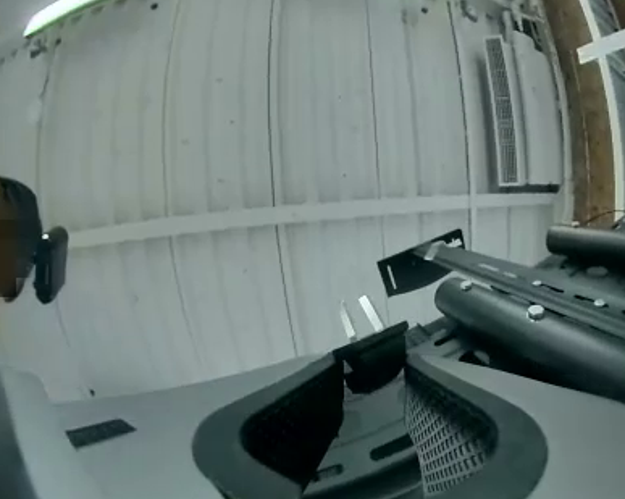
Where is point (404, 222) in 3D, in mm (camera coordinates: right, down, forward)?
(670, -201, 1698)

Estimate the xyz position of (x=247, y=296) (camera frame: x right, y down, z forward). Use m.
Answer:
(-0.452, 0.323, 1.724)

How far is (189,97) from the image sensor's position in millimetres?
1495

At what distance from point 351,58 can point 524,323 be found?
1959mm

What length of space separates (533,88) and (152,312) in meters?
3.437

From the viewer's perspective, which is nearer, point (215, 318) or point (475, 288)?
point (475, 288)

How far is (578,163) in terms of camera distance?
4.075 ft

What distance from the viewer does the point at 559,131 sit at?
128.4 cm

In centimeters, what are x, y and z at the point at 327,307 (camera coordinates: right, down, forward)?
(9.7, 42.3, 176.9)

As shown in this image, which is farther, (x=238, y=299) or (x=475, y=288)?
(x=238, y=299)

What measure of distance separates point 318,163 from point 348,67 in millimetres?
759

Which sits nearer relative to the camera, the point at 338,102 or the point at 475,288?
the point at 475,288

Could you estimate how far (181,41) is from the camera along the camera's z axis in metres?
1.404

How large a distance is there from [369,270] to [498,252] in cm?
125.4

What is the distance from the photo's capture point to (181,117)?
1518 millimetres

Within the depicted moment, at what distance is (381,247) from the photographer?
1.721 m

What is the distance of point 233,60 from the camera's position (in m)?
1.455

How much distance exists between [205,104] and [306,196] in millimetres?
943

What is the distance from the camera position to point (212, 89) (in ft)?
4.893

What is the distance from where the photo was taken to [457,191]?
1.689 m

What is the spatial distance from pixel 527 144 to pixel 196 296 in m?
2.731
